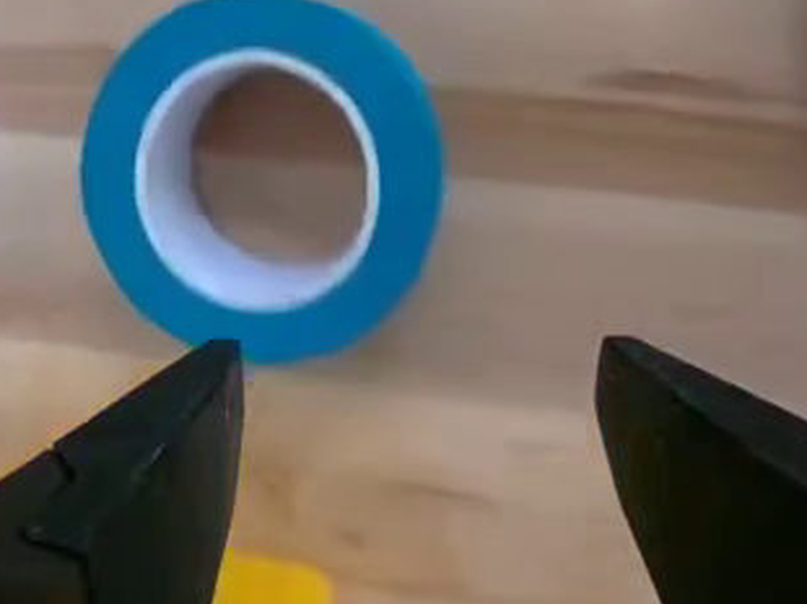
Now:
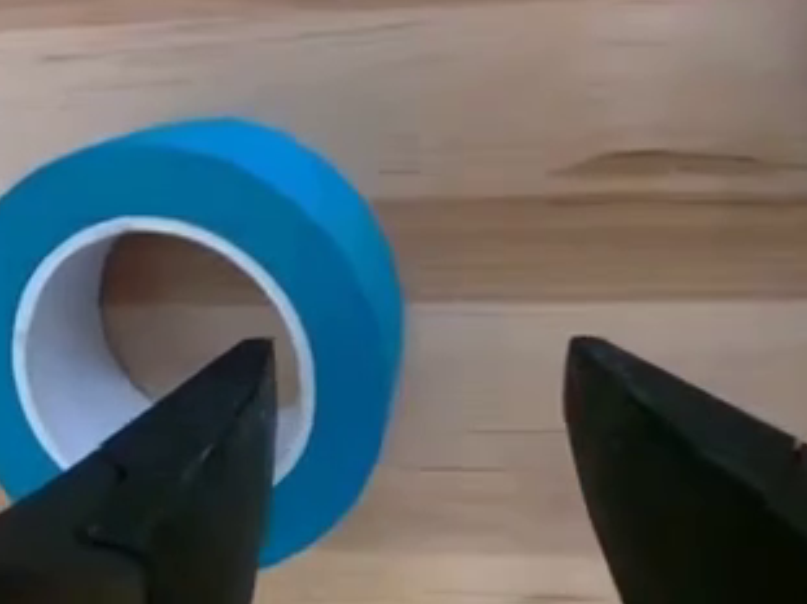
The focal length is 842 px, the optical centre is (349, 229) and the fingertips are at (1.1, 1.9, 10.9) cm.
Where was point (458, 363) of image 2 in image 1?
[485, 234]
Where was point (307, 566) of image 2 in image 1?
[326, 386]
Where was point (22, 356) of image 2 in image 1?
[143, 179]
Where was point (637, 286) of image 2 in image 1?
[637, 183]
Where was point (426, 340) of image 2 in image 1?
[459, 211]
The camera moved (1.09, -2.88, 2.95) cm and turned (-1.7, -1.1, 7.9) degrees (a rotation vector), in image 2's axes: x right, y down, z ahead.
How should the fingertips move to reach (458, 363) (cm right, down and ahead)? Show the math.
In image 1: (485, 234)
Lens distortion: small
Without the rotation = (485, 234) rotated by (1.7, 1.1, -7.9) degrees = (499, 189)
Shift in y = 189 − 363 = -174 px
Pixels from centre = 189 − 229 = -40 px
Depth = (focal length × move down − pixels from centre × move ahead) / shift = (842 × (-2.88) − (-40) × 2.95) / (-174) = (-2424.96 − (-118)) / (-174) = -2306.96 / (-174) = 13.3 cm
Right of the camera = (x − centre x) × depth / focal length = (458 − 349) × 13.3 / 842 = 1.7 cm
Down from the camera = (y − centre y) × depth / focal length = (363 − 229) × 13.3 / 842 = 2.1 cm
Offset = (right, down, depth) − fingertips = (1.7, 2.1, 13.3) − (1.1, 1.9, 10.9) = (0.6, 0.2, 2.4) cm
If I closed now, would that point be between the fingertips? no
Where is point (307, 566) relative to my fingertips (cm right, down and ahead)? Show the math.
In image 1: (326, 386)
Lens distortion: small
Without the rotation = (326, 386) rotated by (1.7, 1.1, -7.9) degrees = (362, 361)
Shift in y = 361 − 566 = -205 px
Pixels from centre = 361 − 229 = 132 px
Depth = (focal length × move down − pixels from centre × move ahead) / shift = (842 × (-2.88) − 132 × 2.95) / (-205) = (-2424.96 − 389.4) / (-205) = -2814.36 / (-205) = 13.7 cm
Right of the camera = (x − centre x) × depth / focal length = (307 − 349) × 13.7 / 842 = -0.7 cm
Down from the camera = (y − centre y) × depth / focal length = (566 − 229) × 13.7 / 842 = 5.5 cm
Offset = (right, down, depth) − fingertips = (-0.7, 5.5, 13.7) − (1.1, 1.9, 10.9) = (-1.8, 3.6, 2.8) cm
If I closed now, would that point be between the fingertips? no
